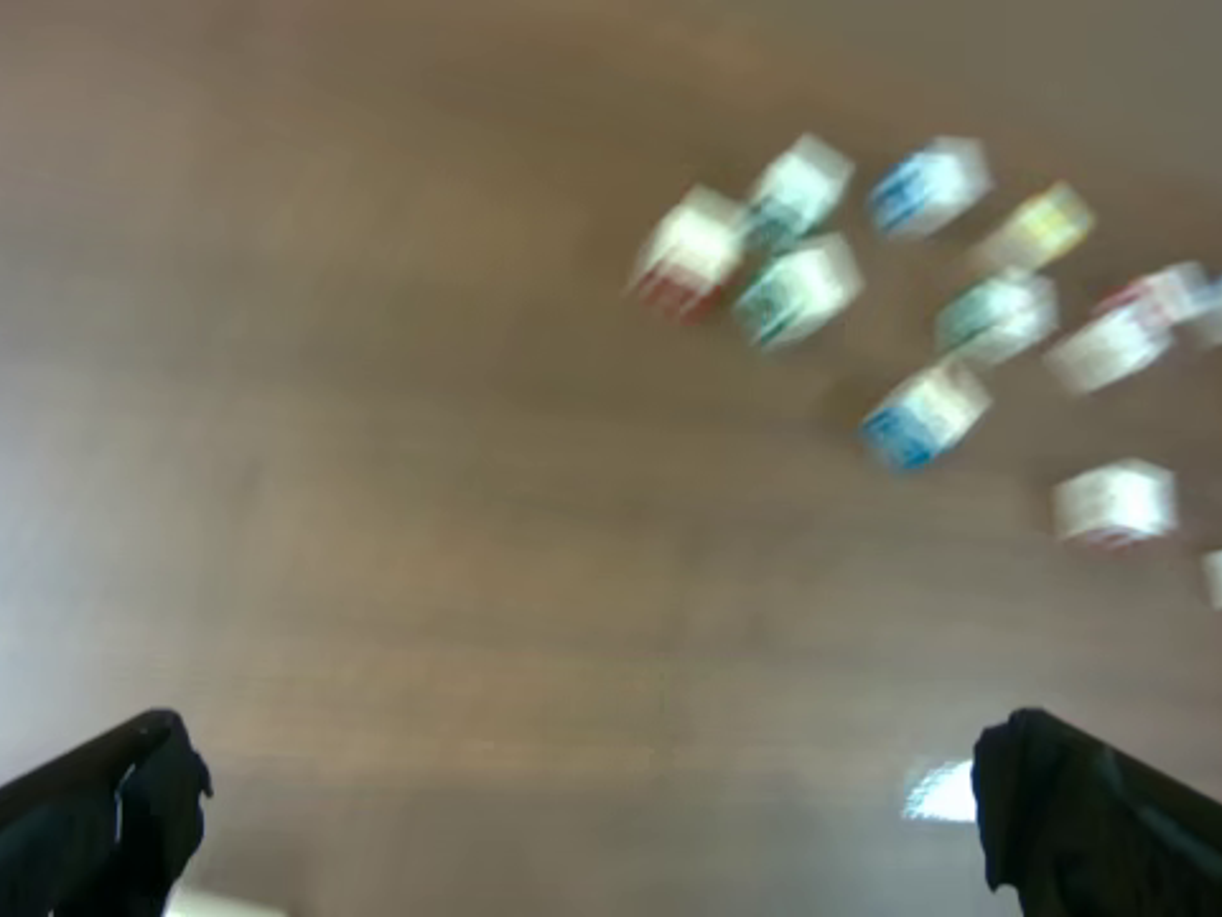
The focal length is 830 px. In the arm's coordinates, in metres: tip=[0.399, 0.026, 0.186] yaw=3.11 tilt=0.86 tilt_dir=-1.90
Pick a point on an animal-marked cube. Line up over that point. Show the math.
Animal-marked cube: pixel (1116, 500)
Where the gripper would land: (396, 759)
Gap right in the picture ~ 0.319 m
Gap up in the picture ~ 0.119 m
Picture right, in the arm's axes = (cos(yaw), sin(yaw)) = (cos(3.11), sin(3.11)) = (-1.000, 0.032)
Picture up, in the arm's axes = (-sin(yaw), cos(yaw)) = (-0.032, -1.000)
Move = gap right * picture right + gap up * picture up = 0.319 * (-1.000, 0.032) + 0.119 * (-0.032, -1.000) = (-0.323, -0.109) m
Goal = tip + move = (0.399, 0.026) + (-0.323, -0.109) = (0.076, -0.083) m
Length of the move = sqrt((-0.323)**2 + (-0.109)**2) = 0.341 m
Lined up before moving (within 0.02 m)? 0.341 >= 0.02, so no
